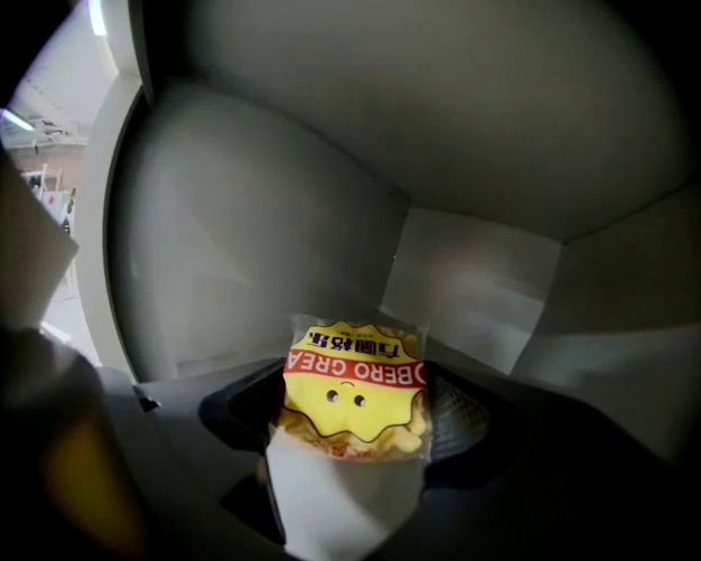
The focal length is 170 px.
Going by depth from the camera, is the yellow snack packet at column 354, row 377 the nearer one relative to the point at column 235, row 245? Yes or no? Yes
Say the depth of the point at column 345, row 347. No need to be exact. Roughly 0.08 meters
What's the distance from my viewpoint to the point at column 315, row 272? No need to be exact. Roughly 0.20 meters
What's the depth to the point at column 460, row 272? No need to be exact. Roughly 0.26 meters
Give me the range from the camera to the point at column 386, row 421. No need to be exact. Roughly 0.06 meters
Camera-to-point at column 255, row 214 range? No need to be exact. Roughly 0.13 meters
